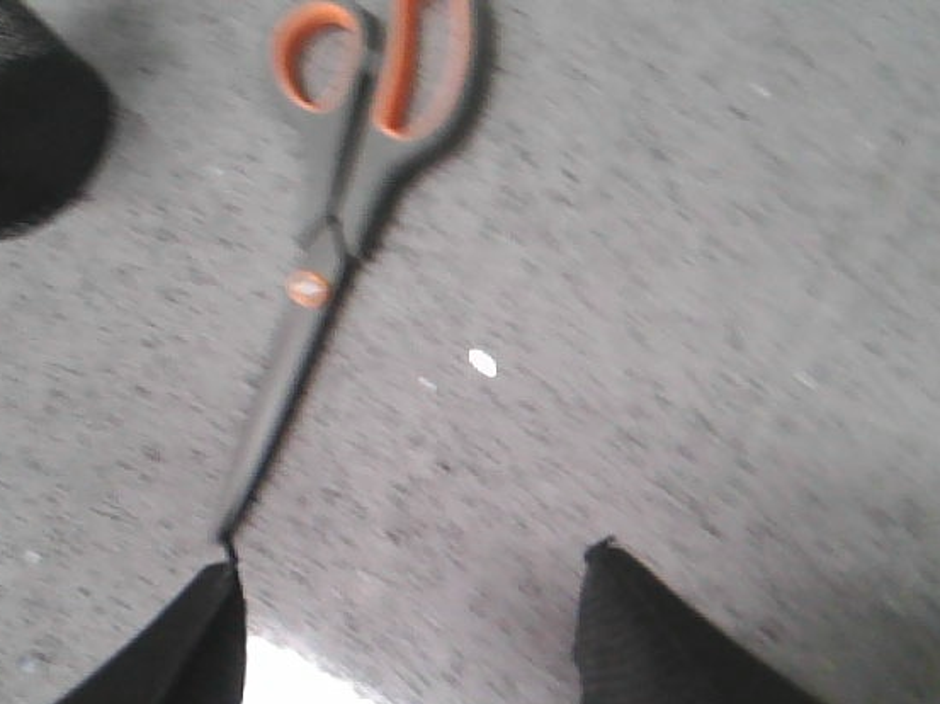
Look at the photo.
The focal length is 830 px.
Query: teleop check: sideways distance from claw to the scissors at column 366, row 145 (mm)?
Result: Approximately 14 mm to the left.
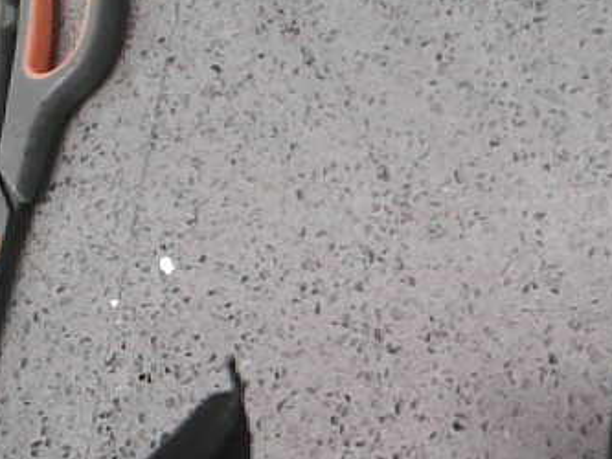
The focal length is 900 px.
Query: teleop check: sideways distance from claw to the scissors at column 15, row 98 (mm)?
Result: Approximately 131 mm to the left.
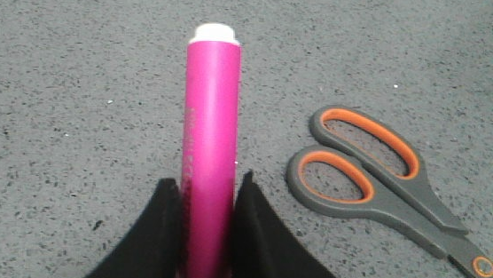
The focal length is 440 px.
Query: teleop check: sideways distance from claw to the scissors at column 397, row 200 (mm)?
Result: Approximately 108 mm to the right.
